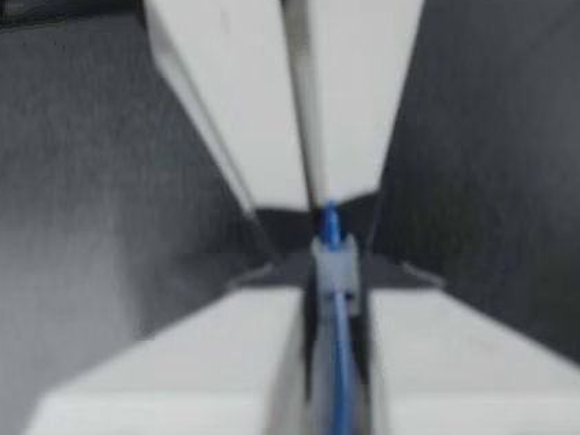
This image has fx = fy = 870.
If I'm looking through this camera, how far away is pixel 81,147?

That's 32.4 cm.

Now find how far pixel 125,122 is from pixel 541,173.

Roughly 15.5 cm.

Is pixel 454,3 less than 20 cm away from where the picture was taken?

No

